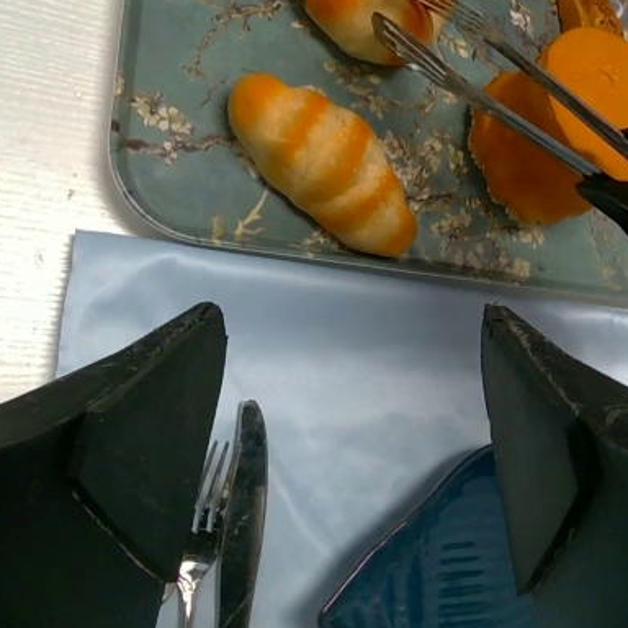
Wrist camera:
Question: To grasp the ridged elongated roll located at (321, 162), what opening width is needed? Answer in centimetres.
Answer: 6.1cm.

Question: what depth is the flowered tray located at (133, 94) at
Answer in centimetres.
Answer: 32.5cm.

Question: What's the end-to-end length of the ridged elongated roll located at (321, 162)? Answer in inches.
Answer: 5.1in.

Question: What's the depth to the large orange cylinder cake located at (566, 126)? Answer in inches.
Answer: 14.7in.

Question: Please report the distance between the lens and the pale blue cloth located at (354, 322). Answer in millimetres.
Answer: 364mm.

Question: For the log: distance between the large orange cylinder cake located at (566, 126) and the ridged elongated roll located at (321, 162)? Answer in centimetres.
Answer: 14.6cm.

